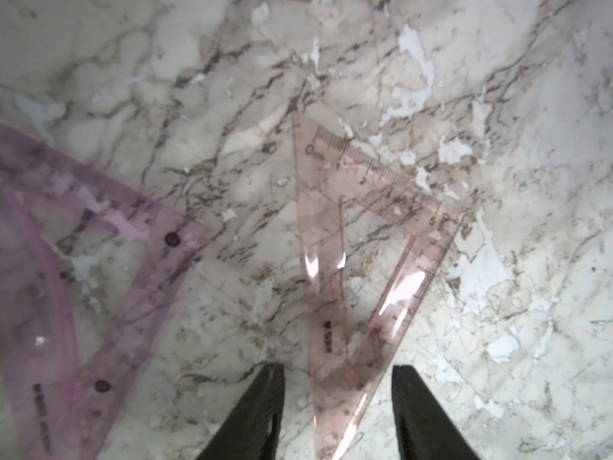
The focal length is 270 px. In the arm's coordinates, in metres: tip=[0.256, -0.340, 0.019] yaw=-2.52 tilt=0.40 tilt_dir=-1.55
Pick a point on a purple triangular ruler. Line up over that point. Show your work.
Purple triangular ruler: at (74, 270)
Where the gripper would land: (330, 360)
Offset right in the image ≈ -0.080 m
Offset up in the image ≈ 0.040 m
Image right, in the arm's axes = (cos(yaw), sin(yaw)) = (cos(-2.52), sin(-2.52)) = (-0.813, -0.582)
Image up, in the arm's axes = (-sin(yaw), cos(yaw)) = (0.582, -0.813)
Move = offset right * image right + offset up * image up = -0.080 * (-0.813, -0.582) + 0.040 * (0.582, -0.813) = (0.088, 0.014) m
Target = tip + move = (0.256, -0.340) + (0.088, 0.014) = (0.344, -0.326) m
Distance to move = sqrt(0.088^2 + 0.014^2) = 0.089 m
Lined up to begin with (within 0.02 m)? 0.089 >= 0.02, so no
